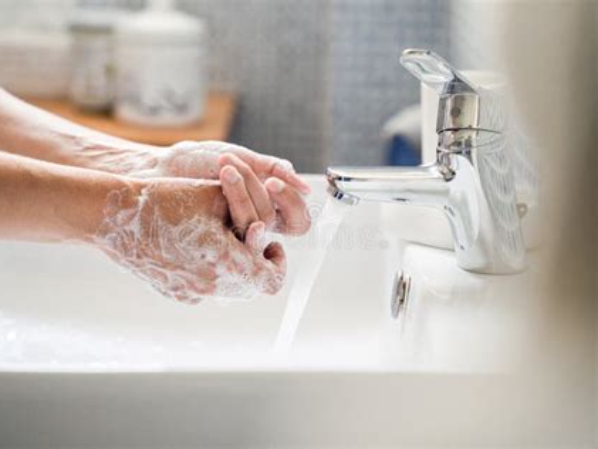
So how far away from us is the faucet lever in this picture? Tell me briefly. Estimated at 101.8 centimetres.
